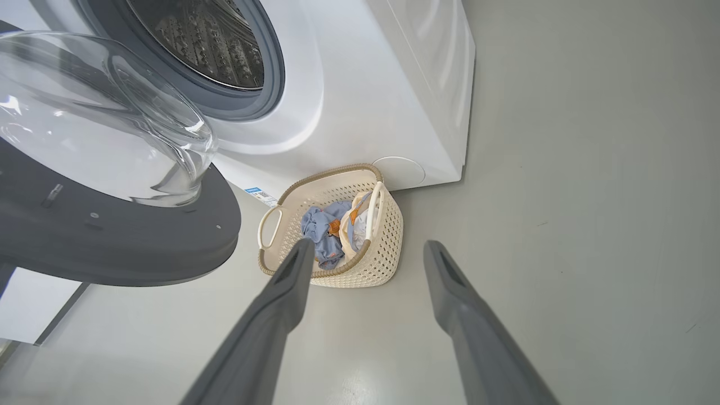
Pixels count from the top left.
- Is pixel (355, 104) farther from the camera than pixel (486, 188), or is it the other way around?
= pixel (486, 188)
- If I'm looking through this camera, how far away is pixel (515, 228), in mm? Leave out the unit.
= 441
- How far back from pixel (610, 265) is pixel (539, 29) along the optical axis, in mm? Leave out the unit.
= 297
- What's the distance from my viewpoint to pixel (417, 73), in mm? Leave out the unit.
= 391
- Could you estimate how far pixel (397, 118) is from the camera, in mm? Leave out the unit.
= 419
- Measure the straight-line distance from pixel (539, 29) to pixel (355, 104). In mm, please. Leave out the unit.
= 558
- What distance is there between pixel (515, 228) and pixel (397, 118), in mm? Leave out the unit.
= 254
